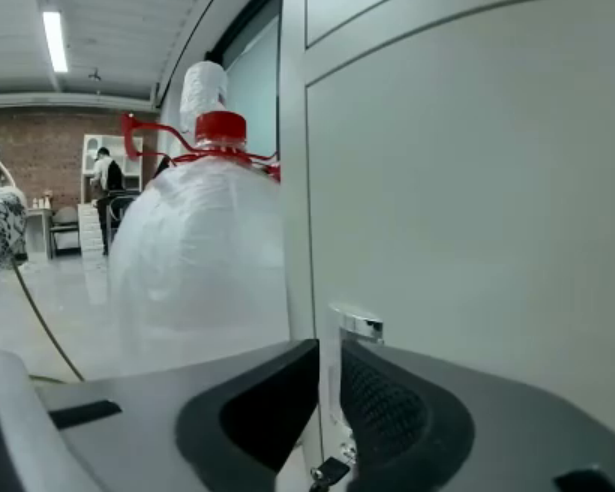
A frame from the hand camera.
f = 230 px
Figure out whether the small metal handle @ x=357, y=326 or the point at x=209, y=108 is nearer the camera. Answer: small metal handle @ x=357, y=326
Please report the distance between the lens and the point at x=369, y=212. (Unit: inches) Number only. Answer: 4.6
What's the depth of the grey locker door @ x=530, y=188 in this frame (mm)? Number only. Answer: 60
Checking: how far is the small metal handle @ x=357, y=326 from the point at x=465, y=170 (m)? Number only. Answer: 0.104
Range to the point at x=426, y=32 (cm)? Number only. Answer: 7.4
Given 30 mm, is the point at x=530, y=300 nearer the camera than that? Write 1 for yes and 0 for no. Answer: 0
